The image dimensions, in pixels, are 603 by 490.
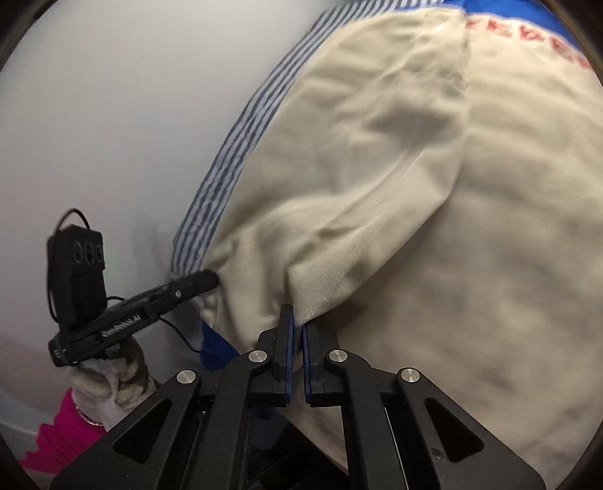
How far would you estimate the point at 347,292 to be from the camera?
0.098 metres

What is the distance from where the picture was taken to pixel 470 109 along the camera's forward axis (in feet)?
0.372

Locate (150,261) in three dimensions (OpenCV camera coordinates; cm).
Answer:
(-21.9, 1.7, 30.5)

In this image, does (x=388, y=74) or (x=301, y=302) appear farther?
(x=388, y=74)

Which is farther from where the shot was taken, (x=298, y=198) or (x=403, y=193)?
(x=298, y=198)

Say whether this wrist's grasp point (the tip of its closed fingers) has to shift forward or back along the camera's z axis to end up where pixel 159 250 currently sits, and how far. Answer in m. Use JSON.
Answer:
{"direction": "forward", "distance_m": 0.182}

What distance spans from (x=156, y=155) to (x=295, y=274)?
0.930 ft

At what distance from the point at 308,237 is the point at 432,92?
0.485ft

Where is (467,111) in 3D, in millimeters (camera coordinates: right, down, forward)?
(129, -102, 112)

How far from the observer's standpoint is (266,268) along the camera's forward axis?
0.386ft

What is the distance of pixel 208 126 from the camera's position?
0.958ft

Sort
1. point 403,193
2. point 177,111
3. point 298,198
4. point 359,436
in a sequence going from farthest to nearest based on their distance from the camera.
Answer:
point 177,111
point 298,198
point 403,193
point 359,436

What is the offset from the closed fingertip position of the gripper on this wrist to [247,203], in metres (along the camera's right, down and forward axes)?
(-0.029, -0.064, 0.004)

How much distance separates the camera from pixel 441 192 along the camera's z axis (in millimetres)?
98

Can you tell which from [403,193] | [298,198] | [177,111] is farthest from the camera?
[177,111]

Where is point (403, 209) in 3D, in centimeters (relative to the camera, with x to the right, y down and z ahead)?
(5.0, -1.8, 9.6)

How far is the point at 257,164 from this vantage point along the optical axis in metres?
0.130

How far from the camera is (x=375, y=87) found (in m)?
0.120

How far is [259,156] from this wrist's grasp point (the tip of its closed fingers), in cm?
9.5

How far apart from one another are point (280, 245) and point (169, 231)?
27.1cm

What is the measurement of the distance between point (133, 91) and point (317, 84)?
25.6cm

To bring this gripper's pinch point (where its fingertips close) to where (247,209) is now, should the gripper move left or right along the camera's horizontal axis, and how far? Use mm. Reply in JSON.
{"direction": "left", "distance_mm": 28}

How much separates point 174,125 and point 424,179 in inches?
12.36

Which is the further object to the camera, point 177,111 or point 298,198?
point 177,111

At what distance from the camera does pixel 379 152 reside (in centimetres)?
11.1

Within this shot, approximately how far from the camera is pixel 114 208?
244mm

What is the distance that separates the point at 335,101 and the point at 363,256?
0.328ft
